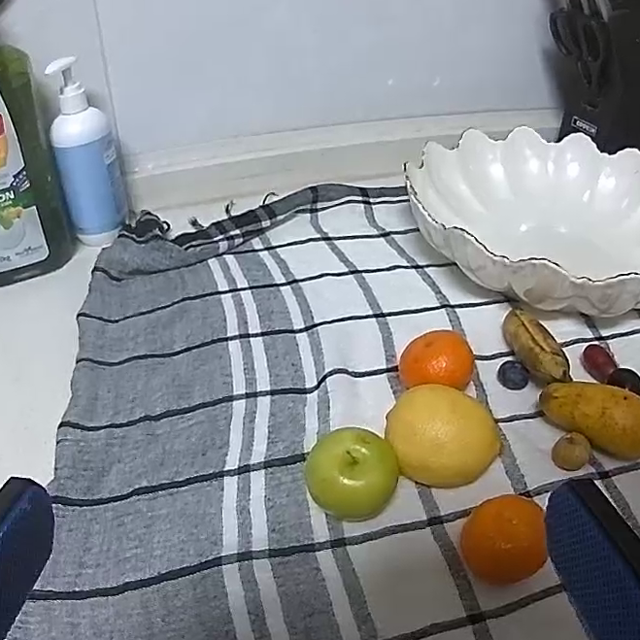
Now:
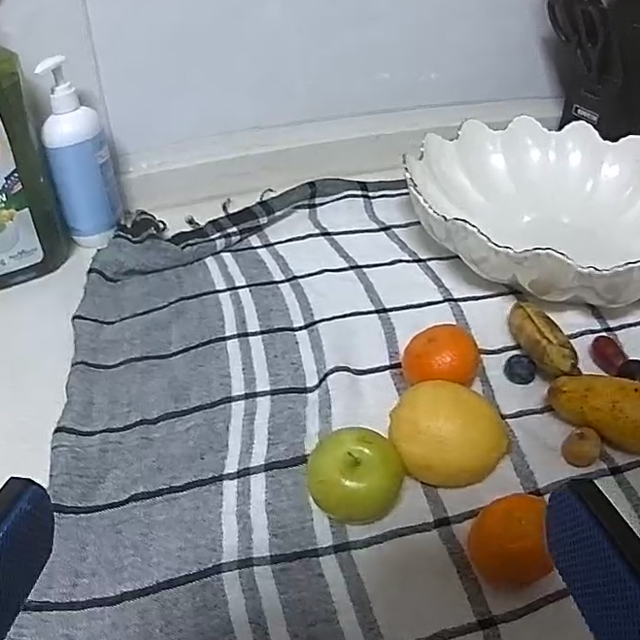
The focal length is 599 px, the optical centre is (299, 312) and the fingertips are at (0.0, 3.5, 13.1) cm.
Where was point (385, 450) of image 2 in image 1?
[381, 450]
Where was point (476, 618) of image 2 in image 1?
[466, 613]
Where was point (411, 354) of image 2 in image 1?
[408, 358]
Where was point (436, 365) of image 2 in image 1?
[432, 369]
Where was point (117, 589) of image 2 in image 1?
[120, 579]
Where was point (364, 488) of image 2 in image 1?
[361, 486]
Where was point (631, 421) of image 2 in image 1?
[620, 427]
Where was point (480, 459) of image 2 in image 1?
[473, 461]
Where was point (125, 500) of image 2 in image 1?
[129, 494]
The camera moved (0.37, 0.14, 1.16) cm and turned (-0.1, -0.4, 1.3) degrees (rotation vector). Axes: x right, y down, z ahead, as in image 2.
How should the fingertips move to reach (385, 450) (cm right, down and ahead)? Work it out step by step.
Same point in image 1: (381, 450)
Lens distortion: small
Corrected for the turn = (381, 450) rotated by (0.1, 0.4, -1.3) degrees = (388, 447)
Disparity in x = 388 - 385 = 3 px, too small to triangulate
Depth: about 28.1 cm
Right of the camera = (x - centre x) * depth / focal length = (385 - 299) * 28.1 / 599 = 4.0 cm
Down from the camera = (y - centre y) * depth / focal length = (450 - 312) * 28.1 / 599 = 6.5 cm
Offset = (right, down, depth) - fingertips = (4.0, 6.5, 28.1) - (0.0, 3.5, 13.1) = (4.0, 3.0, 15.0) cm
Would closing now pinch that exact spot? no
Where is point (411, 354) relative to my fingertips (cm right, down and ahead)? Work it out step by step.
Same point in image 1: (408, 358)
Lens distortion: small
Corrected for the turn = (408, 358) rotated by (0.1, 0.4, -1.3) degrees = (413, 354)
Disparity in x = 413 - 411 = 2 px, too small to triangulate
Depth: about 35.2 cm
Right of the camera = (x - centre x) * depth / focal length = (411 - 299) * 35.2 / 599 = 6.6 cm
Down from the camera = (y - centre y) * depth / focal length = (354 - 312) * 35.2 / 599 = 2.5 cm
Offset = (right, down, depth) - fingertips = (6.6, 2.5, 35.2) - (0.0, 3.5, 13.1) = (6.6, -1.0, 22.1) cm
Would closing now pinch that exact spot? no
